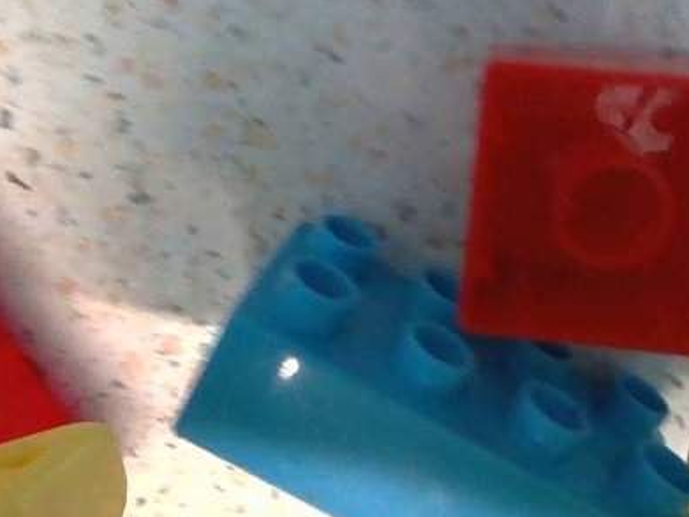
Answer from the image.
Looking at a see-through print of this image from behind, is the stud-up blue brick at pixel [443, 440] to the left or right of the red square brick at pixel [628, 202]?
right

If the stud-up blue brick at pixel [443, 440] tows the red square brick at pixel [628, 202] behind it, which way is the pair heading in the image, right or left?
left

